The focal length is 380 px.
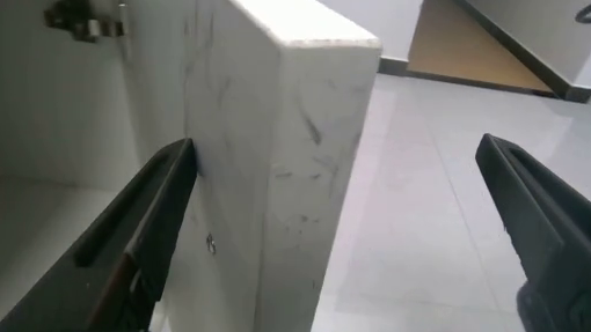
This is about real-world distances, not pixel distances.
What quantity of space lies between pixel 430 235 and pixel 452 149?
50.1 cm

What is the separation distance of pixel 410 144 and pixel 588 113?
1.145 m

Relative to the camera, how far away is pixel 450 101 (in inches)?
68.59

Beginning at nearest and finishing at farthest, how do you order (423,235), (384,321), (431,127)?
(384,321)
(423,235)
(431,127)

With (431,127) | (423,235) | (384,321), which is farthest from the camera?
(431,127)

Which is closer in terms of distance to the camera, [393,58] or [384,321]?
[384,321]

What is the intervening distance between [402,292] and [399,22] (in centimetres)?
137.9

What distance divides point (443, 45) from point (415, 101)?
0.850 m

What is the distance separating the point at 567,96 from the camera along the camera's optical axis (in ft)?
6.335

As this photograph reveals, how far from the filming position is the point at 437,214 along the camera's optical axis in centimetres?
110.1

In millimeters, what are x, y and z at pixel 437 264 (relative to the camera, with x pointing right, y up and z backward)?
(359, -250, -949)

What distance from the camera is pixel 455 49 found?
2.312 m

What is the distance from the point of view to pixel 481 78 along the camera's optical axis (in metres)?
1.976

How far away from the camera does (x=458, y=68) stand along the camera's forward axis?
2.035 m

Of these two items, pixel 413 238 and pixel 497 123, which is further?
pixel 497 123

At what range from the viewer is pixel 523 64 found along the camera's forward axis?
2262mm

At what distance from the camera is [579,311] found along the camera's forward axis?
0.076m

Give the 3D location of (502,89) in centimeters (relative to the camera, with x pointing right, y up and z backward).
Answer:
(108.3, 40.1, -194.6)

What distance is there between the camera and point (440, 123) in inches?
61.41

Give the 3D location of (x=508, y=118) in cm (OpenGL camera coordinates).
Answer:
(96.3, 21.6, -168.2)

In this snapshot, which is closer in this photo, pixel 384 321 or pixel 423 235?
pixel 384 321

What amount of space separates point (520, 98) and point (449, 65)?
16.03 inches

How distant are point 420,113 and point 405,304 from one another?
38.60 inches
